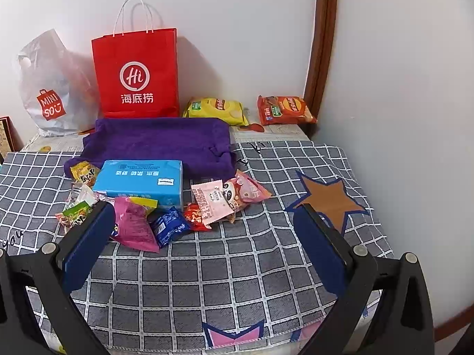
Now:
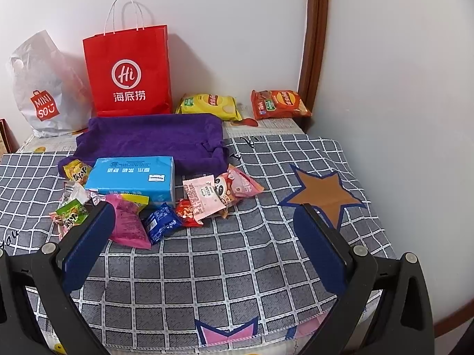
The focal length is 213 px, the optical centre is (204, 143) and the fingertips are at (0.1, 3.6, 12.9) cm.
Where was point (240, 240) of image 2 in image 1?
[247, 245]
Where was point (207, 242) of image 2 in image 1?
[214, 246]
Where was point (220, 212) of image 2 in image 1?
[228, 216]
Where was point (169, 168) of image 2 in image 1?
[178, 172]
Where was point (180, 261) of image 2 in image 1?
[188, 265]
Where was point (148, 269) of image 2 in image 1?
[156, 272]
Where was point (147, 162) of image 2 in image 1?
[156, 165]
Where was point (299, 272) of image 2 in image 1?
[304, 277]
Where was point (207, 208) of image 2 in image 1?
[215, 213]
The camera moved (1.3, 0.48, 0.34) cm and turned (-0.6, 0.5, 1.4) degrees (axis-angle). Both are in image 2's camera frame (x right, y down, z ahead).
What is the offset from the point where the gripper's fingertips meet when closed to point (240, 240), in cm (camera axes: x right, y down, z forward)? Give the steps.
In image 1: (247, 245)
Lens distortion: too large to triangulate
Depth by eye: about 29.8 cm
Right of the camera: about 5.4 cm
Down from the camera: about 14.8 cm
From the fingertips = (right, down, depth) - fingertips = (5.4, 14.8, 29.8) - (0.1, 3.6, 12.9) = (5.3, 11.2, 16.9) cm
Is that point where the fingertips would close? no
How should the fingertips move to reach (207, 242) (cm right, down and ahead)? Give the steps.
In image 1: (214, 246)
Lens distortion: small
Without the rotation = (214, 246) rotated by (0.6, -0.5, -1.4) degrees = (215, 243)
Disparity in x = 215 - 207 = 8 px, too small to triangulate
Depth by eye: about 29.5 cm
Right of the camera: about 0.3 cm
Down from the camera: about 14.9 cm
From the fingertips = (right, down, depth) - fingertips = (0.3, 14.9, 29.5) - (0.1, 3.6, 12.9) = (0.2, 11.3, 16.6) cm
Is that point where the fingertips would close? no
